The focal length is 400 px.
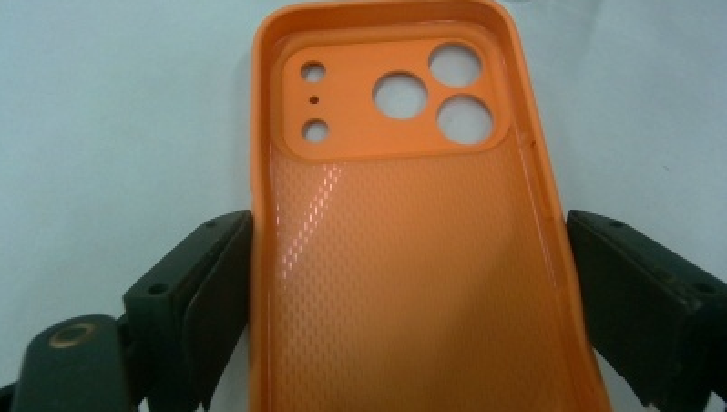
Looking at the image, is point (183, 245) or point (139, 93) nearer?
point (183, 245)

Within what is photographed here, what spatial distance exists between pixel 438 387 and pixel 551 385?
0.078 feet

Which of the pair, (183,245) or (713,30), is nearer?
(183,245)

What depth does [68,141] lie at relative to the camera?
11.6 centimetres

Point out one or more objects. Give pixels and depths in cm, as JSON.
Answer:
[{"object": "phone case", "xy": [412, 265], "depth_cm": 9.0}]

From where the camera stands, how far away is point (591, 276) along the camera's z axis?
79 mm

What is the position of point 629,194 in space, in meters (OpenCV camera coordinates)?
(0.075, -0.003, 0.110)

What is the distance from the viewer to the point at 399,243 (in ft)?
0.302

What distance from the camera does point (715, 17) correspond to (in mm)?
133

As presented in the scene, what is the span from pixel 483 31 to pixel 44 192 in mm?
128

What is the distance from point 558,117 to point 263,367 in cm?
10.6

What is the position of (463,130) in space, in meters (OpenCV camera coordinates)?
(0.026, -0.020, 0.103)

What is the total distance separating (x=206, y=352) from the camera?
2.69 inches

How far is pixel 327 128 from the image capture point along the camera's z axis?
4.06 inches

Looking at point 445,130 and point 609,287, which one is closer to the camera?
point 609,287

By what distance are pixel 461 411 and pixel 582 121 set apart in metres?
0.090

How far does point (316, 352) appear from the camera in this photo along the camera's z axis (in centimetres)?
8.4

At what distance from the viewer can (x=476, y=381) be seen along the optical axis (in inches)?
3.25
